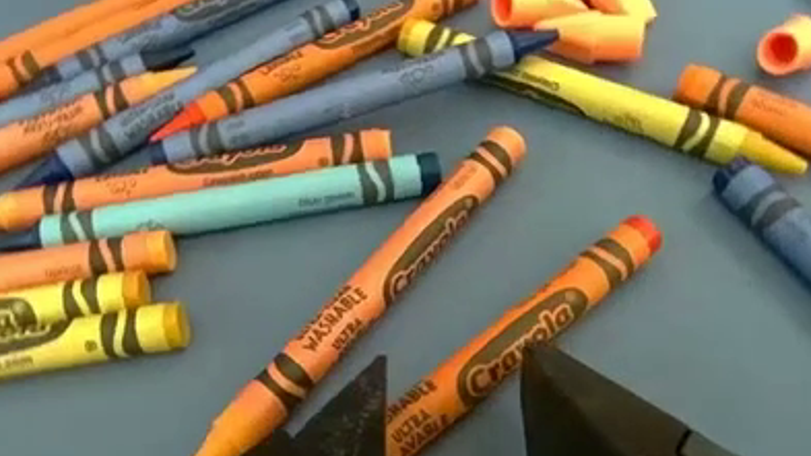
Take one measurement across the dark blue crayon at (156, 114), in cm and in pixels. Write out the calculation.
True size ≈ 8.8 cm
Edges: (27, 187), (355, 5)
Size in the image = √((355 - 27)² + (187 - 5)²) = 375 px
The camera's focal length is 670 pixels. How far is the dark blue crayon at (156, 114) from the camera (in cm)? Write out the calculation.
Depth = focal length · true size / size in the image = 670 · 8.8 / 375 = 15.7 cm
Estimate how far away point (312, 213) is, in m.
0.137
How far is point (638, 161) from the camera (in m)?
0.140
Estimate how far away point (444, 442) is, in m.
0.109
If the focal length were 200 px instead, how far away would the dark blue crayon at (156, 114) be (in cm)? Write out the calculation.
Depth = focal length · true size / size in the image = 200 · 8.8 / 375 = 4.7 cm
